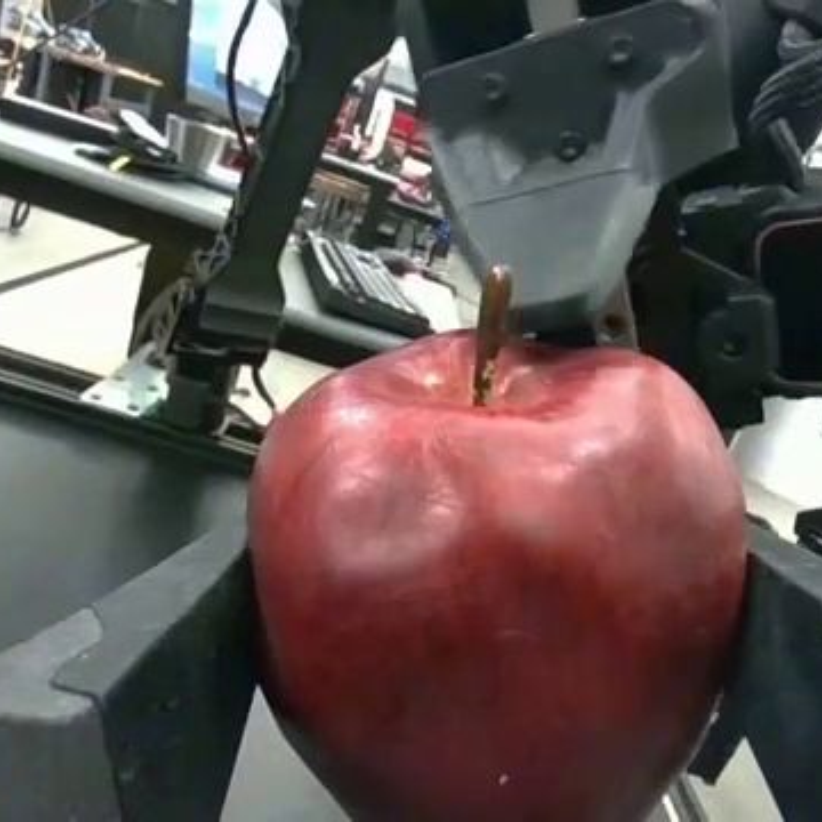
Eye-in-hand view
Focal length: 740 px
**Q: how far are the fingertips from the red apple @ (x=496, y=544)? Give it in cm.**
3.7 centimeters

